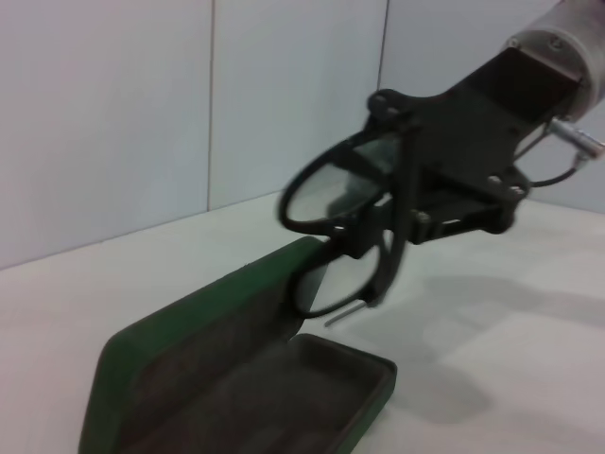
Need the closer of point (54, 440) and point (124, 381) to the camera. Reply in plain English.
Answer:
Point (124, 381) sits closer.
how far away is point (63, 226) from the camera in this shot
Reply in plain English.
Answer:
Approximately 0.462 m.
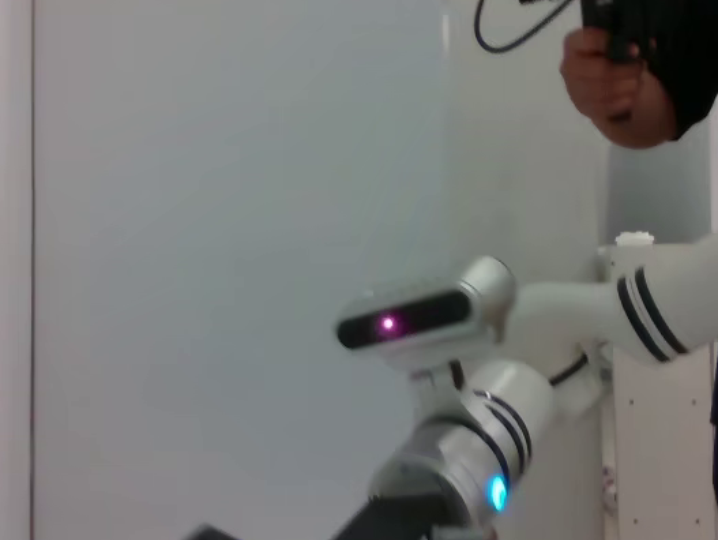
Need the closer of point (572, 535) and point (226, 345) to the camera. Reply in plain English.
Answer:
Point (226, 345) sits closer.
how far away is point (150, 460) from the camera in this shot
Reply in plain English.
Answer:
Approximately 0.770 m.
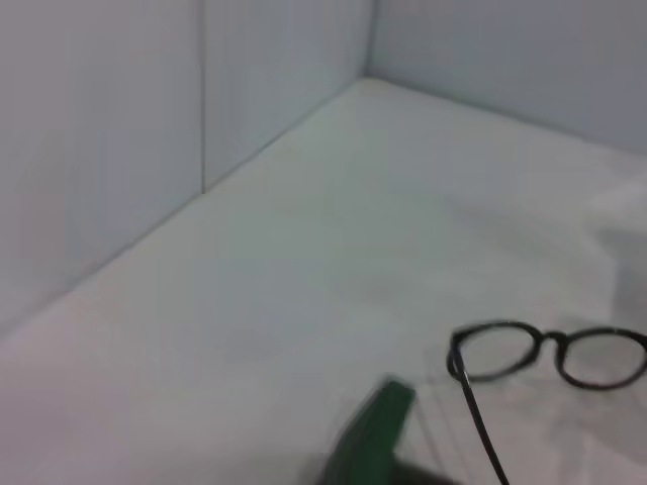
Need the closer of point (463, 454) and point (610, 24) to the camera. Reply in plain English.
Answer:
Point (463, 454) sits closer.
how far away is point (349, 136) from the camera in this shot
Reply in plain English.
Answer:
Approximately 0.678 m.
